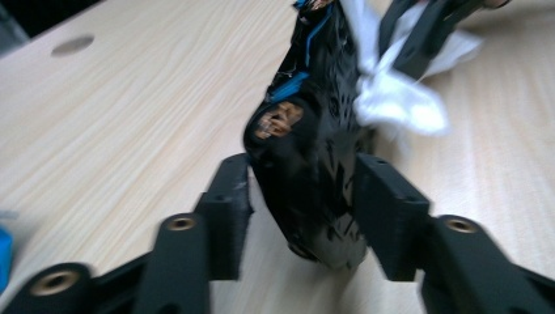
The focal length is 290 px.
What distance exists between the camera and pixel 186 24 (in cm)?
32.9

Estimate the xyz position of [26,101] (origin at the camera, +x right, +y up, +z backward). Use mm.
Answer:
(-231, 52, -260)

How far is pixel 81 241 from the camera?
149 mm

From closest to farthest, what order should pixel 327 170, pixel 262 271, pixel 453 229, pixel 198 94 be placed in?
pixel 453 229, pixel 327 170, pixel 262 271, pixel 198 94

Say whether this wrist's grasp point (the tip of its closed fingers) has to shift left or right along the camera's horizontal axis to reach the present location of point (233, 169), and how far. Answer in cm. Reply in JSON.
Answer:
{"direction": "left", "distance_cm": 2.4}

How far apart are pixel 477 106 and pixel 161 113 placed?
0.217 metres

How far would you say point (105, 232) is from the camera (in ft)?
0.495

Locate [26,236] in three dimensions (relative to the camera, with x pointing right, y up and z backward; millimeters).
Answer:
(-139, -44, -156)

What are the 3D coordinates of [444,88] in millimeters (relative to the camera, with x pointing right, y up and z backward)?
(113, 47, -191)

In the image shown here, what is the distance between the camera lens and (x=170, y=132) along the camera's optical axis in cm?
19.9

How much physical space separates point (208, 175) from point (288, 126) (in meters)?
0.100

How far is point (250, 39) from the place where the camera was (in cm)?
27.9

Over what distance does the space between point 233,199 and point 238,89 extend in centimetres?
16.4

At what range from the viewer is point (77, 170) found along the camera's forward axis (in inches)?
7.35

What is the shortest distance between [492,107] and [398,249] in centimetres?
15.4

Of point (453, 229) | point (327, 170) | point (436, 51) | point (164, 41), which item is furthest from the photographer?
point (164, 41)

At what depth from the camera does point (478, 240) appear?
61 millimetres

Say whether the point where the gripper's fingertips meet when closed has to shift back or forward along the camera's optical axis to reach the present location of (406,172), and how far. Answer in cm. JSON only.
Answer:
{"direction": "forward", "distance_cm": 3.7}

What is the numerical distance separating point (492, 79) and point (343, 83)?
0.152 metres

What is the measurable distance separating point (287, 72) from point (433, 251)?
2.49 inches

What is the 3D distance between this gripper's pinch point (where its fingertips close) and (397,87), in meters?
0.067

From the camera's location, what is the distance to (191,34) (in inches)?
12.06

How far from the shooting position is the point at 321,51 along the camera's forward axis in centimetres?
9.1

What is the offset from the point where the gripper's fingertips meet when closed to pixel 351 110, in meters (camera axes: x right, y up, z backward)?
(0.020, 0.026, 0.000)

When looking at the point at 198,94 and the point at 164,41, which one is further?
the point at 164,41

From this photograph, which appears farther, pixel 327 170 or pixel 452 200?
pixel 452 200

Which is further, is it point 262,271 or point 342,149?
point 262,271
